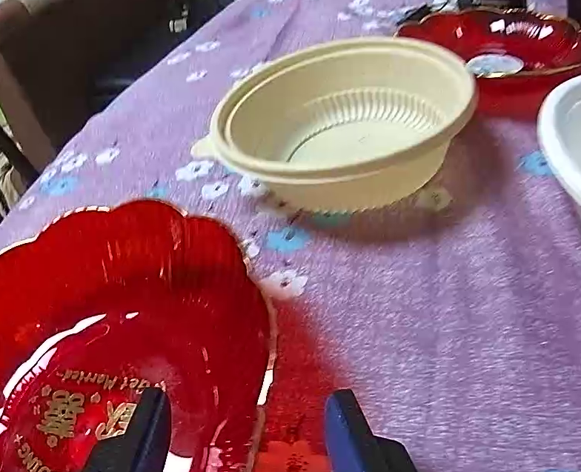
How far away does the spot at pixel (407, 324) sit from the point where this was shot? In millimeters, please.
184 millimeters.
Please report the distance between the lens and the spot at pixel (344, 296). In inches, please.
8.0 inches.
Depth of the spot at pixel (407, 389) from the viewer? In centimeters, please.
16.4 centimeters.
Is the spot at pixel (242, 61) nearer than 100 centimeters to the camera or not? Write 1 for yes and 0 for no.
1
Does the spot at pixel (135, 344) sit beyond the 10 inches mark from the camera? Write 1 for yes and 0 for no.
0
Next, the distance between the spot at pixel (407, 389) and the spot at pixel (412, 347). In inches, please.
0.7 inches.
